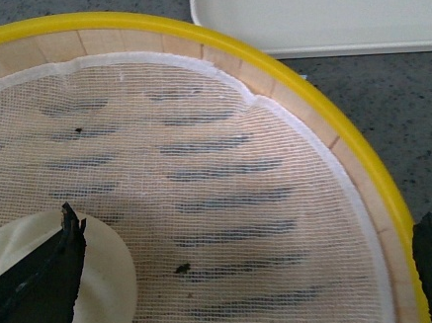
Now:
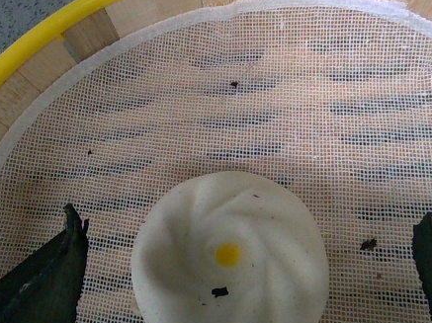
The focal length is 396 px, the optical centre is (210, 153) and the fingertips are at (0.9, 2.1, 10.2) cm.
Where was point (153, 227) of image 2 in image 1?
out of view
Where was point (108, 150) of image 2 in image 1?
out of view
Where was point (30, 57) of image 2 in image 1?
out of view
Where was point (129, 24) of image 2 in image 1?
out of view
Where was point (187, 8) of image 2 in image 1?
[32, 64]
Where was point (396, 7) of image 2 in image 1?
[207, 65]
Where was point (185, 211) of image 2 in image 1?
[0, 250]
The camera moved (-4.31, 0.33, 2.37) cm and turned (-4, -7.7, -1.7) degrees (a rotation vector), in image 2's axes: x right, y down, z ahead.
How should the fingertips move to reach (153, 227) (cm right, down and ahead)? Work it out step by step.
Match in image 1: out of view, so can't triangulate
Depth by eye ≈ 11.2 cm
Right of the camera = (x − centre x) × depth / focal length = (153 − 210) × 11.2 / 396 = -1.6 cm
Down from the camera = (y − centre y) × depth / focal length = (227 − 153) × 11.2 / 396 = 2.1 cm
Offset = (right, down, depth) − fingertips = (-1.6, 2.1, 11.2) − (0.9, 2.1, 10.2) = (-2.5, 0.0, 1.0) cm
Between the fingers? maybe
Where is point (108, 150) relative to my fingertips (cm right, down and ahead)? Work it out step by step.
Match in image 1: out of view, so can't triangulate
Depth by eye ≈ 14.9 cm
Right of the camera = (x − centre x) × depth / focal length = (108 − 210) × 14.9 / 396 = -3.8 cm
Down from the camera = (y − centre y) × depth / focal length = (150 − 153) × 14.9 / 396 = -0.1 cm
Offset = (right, down, depth) − fingertips = (-3.8, -0.1, 14.9) − (0.9, 2.1, 10.2) = (-4.7, -2.2, 4.7) cm
Between the fingers? no
